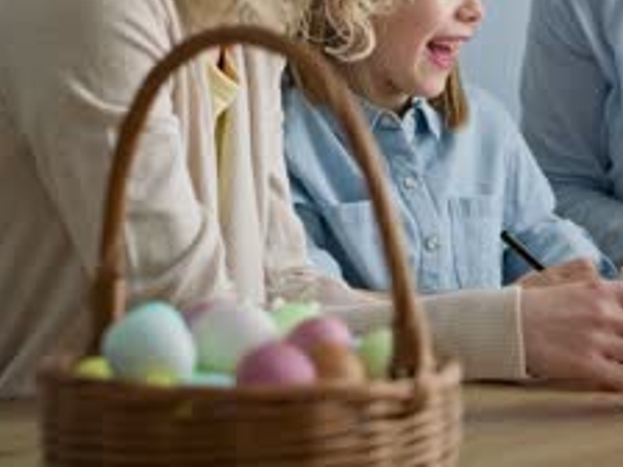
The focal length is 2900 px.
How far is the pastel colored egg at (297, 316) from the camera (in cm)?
186.6
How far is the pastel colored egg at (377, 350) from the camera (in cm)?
176.6
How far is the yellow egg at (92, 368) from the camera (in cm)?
173.6
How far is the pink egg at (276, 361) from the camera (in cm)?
169.9
